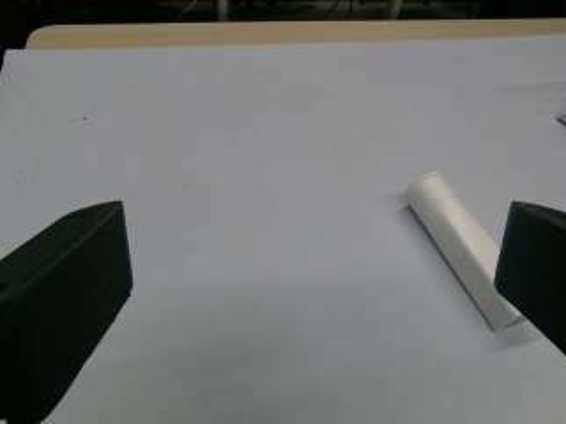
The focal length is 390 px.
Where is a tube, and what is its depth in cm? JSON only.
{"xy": [464, 241], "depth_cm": 20.2}
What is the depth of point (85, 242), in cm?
7.1
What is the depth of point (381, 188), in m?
0.252
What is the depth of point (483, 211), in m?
0.246
